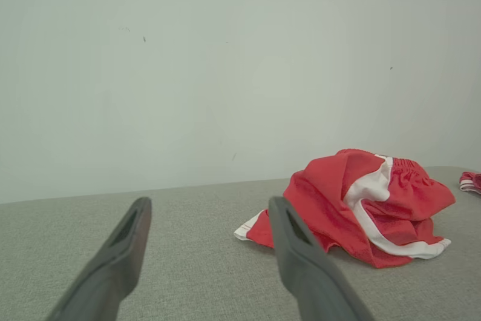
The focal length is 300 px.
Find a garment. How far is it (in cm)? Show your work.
Position in the image: (357, 209)
Endpoints: (284, 191), (431, 221)
Apparent size = sqrt((431 - 284)^2 + (221 - 191)^2) = 150 px
Actual size ≈ 15.6 cm
Depth = focal length * actual size / apparent size = 300 * 15.6 / 150 = 31.2 cm
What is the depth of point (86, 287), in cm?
7.0
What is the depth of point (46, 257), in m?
0.319
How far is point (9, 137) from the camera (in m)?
0.568
